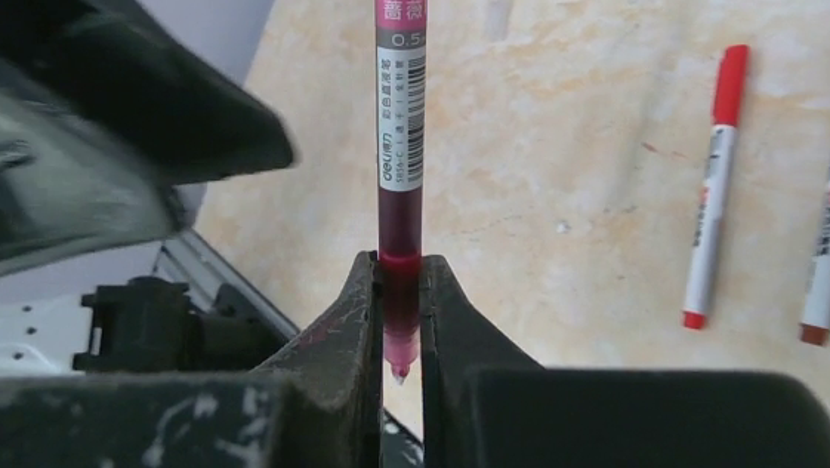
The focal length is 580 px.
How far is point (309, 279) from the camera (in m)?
0.516
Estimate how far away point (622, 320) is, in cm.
30.4
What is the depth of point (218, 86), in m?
0.148
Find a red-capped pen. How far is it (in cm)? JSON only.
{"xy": [730, 86], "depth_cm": 28.4}
